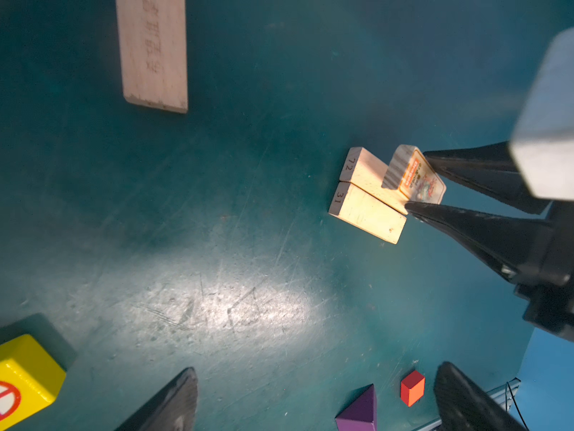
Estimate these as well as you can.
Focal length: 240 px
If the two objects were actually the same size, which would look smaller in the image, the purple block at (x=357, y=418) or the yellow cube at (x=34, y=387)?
the purple block
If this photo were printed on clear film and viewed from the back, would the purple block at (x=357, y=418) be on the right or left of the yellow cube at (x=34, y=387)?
left
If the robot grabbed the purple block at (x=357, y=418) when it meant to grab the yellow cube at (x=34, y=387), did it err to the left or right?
right
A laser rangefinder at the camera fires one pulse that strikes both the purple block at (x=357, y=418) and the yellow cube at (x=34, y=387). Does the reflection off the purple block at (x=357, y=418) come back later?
yes
